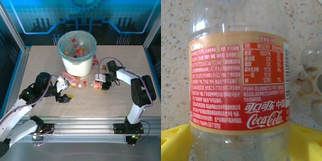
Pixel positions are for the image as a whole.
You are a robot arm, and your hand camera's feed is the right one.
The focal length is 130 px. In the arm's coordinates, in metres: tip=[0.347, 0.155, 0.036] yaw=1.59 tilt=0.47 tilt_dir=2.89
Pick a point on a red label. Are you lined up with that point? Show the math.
Red label: at (238, 80)
Where the gripper would land: (238, 130)
Offset right in the image ≈ -0.004 m
Offset up in the image ≈ 0.035 m
Image right, in the arm's axes = (cos(yaw), sin(yaw)) = (cos(1.59), sin(1.59)) = (-0.019, 1.000)
Image up, in the arm's axes = (-sin(yaw), cos(yaw)) = (-1.000, -0.019)
Move = offset right × image right + offset up × image up = -0.004 × (-0.019, 1.000) + 0.035 × (-1.000, -0.019) = (-0.035, -0.005) m
New position = tip + move = (0.347, 0.155) + (-0.035, -0.005) = (0.312, 0.150) m
Length of the move = √((-0.035)² + (-0.005)²) = 0.035 m
Lined up (within 0.02 m)? 0.035 ≥ 0.02, so no
